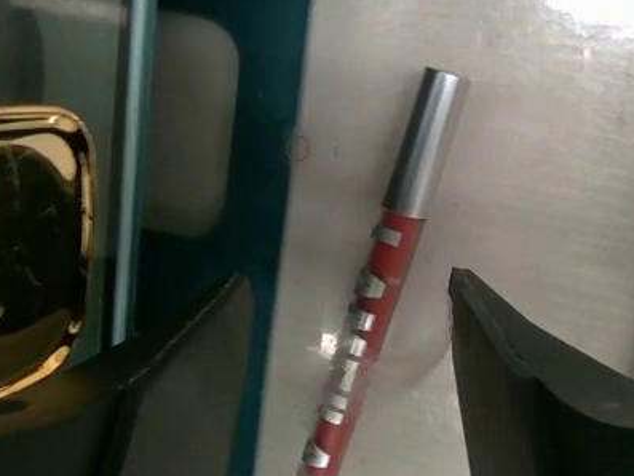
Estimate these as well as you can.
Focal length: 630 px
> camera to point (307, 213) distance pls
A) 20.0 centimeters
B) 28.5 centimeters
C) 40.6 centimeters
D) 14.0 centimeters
A
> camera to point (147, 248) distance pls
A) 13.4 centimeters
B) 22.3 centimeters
B
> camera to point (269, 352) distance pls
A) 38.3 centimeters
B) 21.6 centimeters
B
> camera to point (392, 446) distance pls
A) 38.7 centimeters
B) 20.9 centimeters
B
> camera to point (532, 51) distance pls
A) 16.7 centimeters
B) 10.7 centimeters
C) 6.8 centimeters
A
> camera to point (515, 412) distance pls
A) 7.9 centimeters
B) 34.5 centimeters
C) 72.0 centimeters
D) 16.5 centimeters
A
